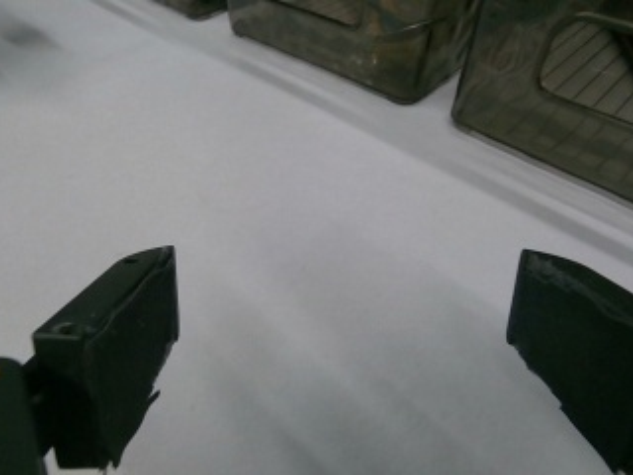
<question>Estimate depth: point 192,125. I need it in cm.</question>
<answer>It's about 22.3 cm away.</answer>
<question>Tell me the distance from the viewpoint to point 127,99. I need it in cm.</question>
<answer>The camera is 24.2 cm from point 127,99.</answer>
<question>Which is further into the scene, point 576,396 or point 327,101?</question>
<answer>Point 327,101, I'd say.</answer>
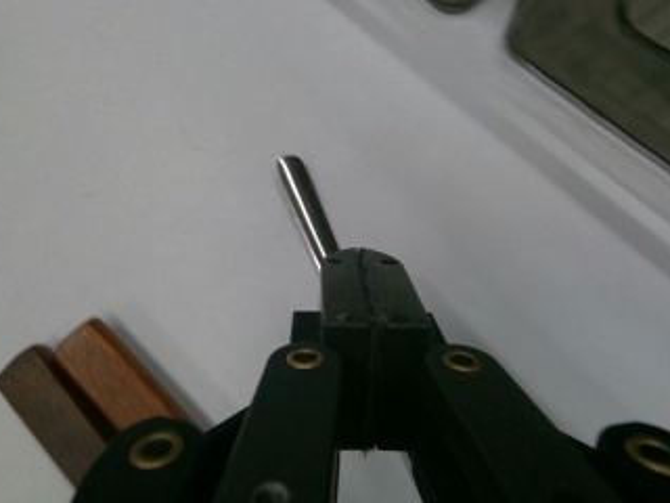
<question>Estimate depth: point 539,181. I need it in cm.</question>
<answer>It's about 15.4 cm away.</answer>
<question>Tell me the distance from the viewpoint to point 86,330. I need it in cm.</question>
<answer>The camera is 12.8 cm from point 86,330.</answer>
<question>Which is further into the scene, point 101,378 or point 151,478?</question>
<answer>Point 101,378, I'd say.</answer>
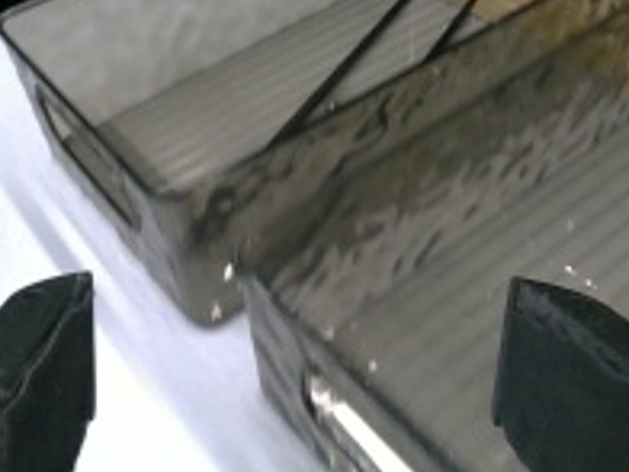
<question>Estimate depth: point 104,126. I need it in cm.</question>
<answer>It's about 36.4 cm away.</answer>
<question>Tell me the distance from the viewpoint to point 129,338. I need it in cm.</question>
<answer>The camera is 27.6 cm from point 129,338.</answer>
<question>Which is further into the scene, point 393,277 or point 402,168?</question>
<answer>Point 393,277, I'd say.</answer>
